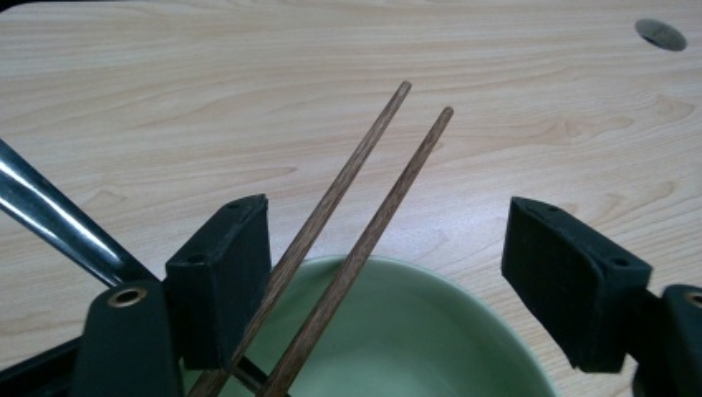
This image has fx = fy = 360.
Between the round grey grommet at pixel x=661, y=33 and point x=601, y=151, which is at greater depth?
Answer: the round grey grommet at pixel x=661, y=33
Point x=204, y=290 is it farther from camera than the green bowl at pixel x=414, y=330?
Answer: no
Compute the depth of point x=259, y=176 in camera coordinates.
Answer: approximately 20.8 centimetres
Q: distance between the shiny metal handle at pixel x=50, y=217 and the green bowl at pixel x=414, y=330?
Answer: approximately 11.3 centimetres
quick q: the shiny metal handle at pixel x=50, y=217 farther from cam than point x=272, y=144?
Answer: no
